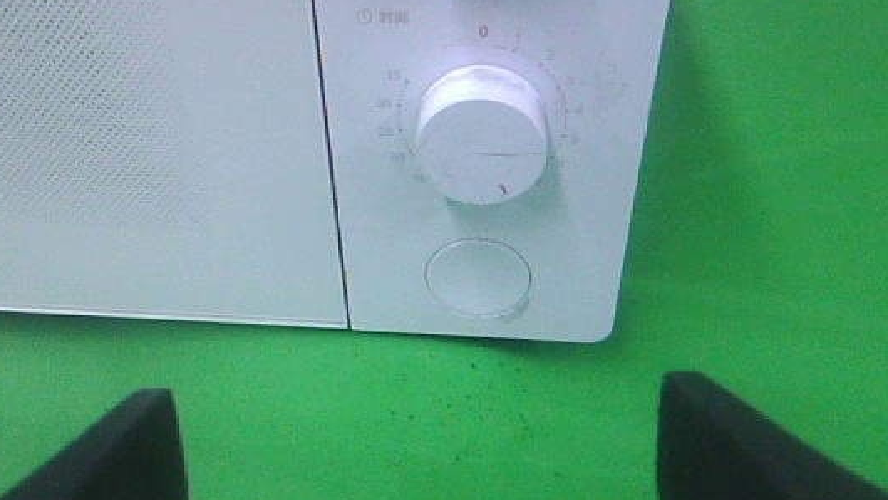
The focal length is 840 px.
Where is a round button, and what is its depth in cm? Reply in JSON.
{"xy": [478, 277], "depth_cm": 28.1}
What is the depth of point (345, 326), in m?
0.306
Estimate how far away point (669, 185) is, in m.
0.400
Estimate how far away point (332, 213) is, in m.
0.271
